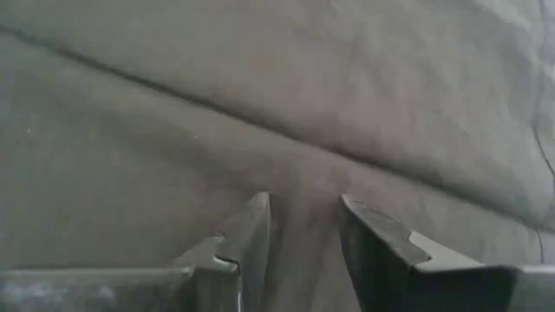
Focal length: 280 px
Do you think pixel (519, 134) or the towel at (259, 78) is closer to the camera? Format: JSON
=> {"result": "towel at (259, 78)"}
Need depth of pixel (428, 60) from the camera. (in cm) Format: JSON
=> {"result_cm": 15.4}
For this image, determine the depth of pixel (205, 59). (in cm) Format: JSON
=> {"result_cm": 12.8}
What's the depth of pixel (451, 262) in this frame? (in cm) Format: JSON
=> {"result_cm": 6.1}
Under 30 centimetres from the camera, pixel (151, 59)? Format: JSON
=> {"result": true}
Seen from the camera, which is farther off, pixel (184, 49) or pixel (45, 261)? Format: JSON
=> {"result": "pixel (184, 49)"}
